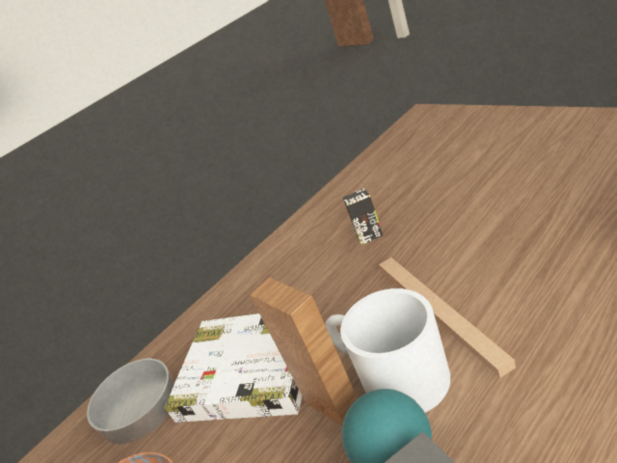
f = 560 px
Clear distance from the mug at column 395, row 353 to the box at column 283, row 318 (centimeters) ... 0.9
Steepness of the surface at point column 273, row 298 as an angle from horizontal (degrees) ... 1
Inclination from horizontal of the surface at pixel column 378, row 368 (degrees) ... 90
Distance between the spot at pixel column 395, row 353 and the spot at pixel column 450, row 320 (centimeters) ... 11.7
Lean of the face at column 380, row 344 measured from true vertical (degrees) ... 1
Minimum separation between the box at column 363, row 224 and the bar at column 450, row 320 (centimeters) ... 5.8
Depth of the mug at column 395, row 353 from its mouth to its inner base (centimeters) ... 7.2
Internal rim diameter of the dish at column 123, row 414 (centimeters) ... 8.5
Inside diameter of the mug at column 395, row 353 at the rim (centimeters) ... 6.8
